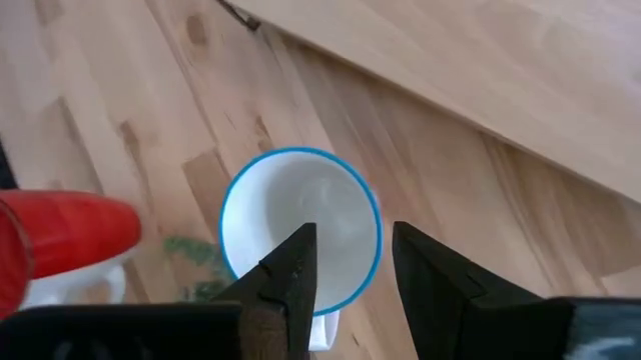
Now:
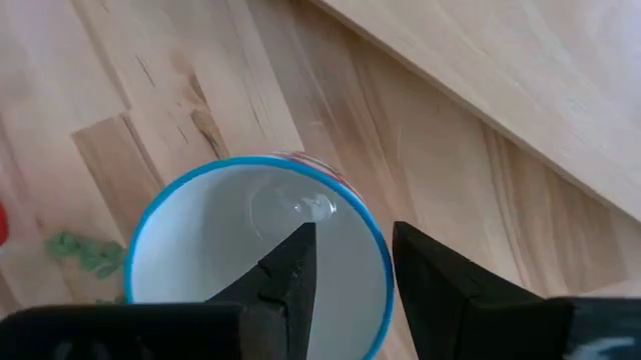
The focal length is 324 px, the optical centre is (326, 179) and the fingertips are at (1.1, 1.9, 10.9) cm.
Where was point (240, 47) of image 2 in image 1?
[290, 94]
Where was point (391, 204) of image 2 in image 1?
[413, 205]
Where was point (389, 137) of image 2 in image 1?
[406, 151]
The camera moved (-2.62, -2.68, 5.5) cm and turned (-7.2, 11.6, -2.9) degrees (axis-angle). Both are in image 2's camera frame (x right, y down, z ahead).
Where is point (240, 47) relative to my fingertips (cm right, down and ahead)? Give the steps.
Match in image 1: (290, 94)
Lens distortion: small
With the camera's turn undone = (290, 94) rotated by (7.2, -11.6, 2.9) degrees = (224, 40)
Disparity in x = 224 - 240 = -16 px
Pixels from centre = 224 - 326 = -102 px
Depth = (focal length * move right - pixels from centre * move ahead) / disparity = (324 * (-2.62) - (-102) * 5.5) / (-16) = (-848.88 - (-561)) / (-16) = -287.88 / (-16) = 18.0 cm
Right of the camera = (x - centre x) * depth / focal length = (240 - 326) * 18.0 / 324 = -4.8 cm
Down from the camera = (y - centre y) * depth / focal length = (47 - 179) * 18.0 / 324 = -7.3 cm
Offset = (right, down, depth) - fingertips = (-4.8, -7.3, 18.0) - (1.1, 1.9, 10.9) = (-5.9, -9.2, 7.1) cm
Is that point where the fingertips would close? no
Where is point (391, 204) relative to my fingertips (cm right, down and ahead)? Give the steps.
Match in image 1: (413, 205)
Lens distortion: small
With the camera's turn undone = (413, 205) rotated by (7.2, -11.6, 2.9) degrees = (345, 167)
Disparity in x = 345 - 391 = -46 px
Pixels from centre = 345 - 326 = 19 px
Depth = (focal length * move right - pixels from centre * move ahead) / disparity = (324 * (-2.62) - 19 * 5.5) / (-46) = (-848.88 - 104.5) / (-46) = -953.38 / (-46) = 20.7 cm
Right of the camera = (x - centre x) * depth / focal length = (391 - 326) * 20.7 / 324 = 4.2 cm
Down from the camera = (y - centre y) * depth / focal length = (204 - 179) * 20.7 / 324 = 1.6 cm
Offset = (right, down, depth) - fingertips = (4.2, 1.6, 20.7) - (1.1, 1.9, 10.9) = (3.1, -0.3, 9.8) cm
Is that point where the fingertips would close? no
